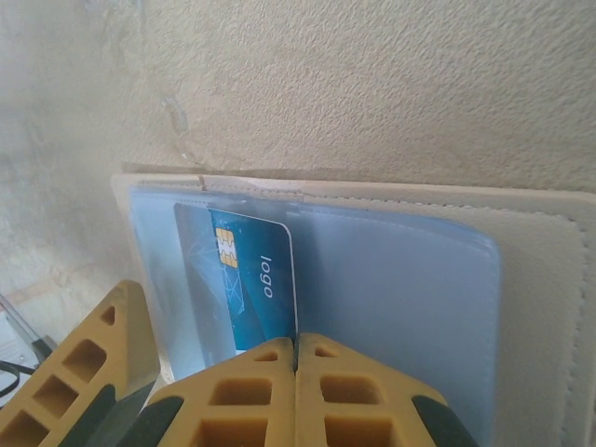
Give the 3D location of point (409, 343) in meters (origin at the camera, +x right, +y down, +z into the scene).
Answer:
(0.026, 0.028, 0.085)

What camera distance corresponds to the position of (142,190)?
140 millimetres

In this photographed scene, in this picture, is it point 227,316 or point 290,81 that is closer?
point 290,81

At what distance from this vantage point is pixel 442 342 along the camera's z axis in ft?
0.261

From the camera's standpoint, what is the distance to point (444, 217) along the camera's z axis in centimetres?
7.1

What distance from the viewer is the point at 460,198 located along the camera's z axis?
0.226 ft

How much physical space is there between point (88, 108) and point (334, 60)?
0.128 meters

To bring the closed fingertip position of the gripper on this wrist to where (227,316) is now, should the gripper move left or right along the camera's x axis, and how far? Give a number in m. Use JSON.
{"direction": "left", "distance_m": 0.023}

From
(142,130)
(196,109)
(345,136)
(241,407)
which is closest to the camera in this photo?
(241,407)

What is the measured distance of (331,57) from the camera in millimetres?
77

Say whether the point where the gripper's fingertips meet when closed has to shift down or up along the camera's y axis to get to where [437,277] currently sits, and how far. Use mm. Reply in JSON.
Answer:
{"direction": "up", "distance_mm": 22}

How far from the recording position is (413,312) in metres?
0.082

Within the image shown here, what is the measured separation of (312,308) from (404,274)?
3.1 centimetres

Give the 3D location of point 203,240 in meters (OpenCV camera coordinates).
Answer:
(-0.030, 0.006, 0.119)

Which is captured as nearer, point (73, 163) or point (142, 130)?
point (142, 130)

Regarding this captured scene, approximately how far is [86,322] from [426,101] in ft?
0.401

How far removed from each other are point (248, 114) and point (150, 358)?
95mm

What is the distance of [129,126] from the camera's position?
140mm

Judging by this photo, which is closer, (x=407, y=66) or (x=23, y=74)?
(x=407, y=66)

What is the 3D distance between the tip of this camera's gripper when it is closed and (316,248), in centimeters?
2.7

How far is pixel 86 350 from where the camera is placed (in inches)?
4.72

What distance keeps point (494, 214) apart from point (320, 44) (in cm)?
4.9

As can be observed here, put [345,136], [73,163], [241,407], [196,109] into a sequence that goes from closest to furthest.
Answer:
[241,407], [345,136], [196,109], [73,163]

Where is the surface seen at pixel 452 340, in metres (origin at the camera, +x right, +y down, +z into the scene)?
(0.033, 0.025, 0.078)

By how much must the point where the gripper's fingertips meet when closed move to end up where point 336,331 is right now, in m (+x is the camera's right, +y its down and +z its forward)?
(0.010, -0.004, 0.005)

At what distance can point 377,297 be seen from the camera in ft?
0.285
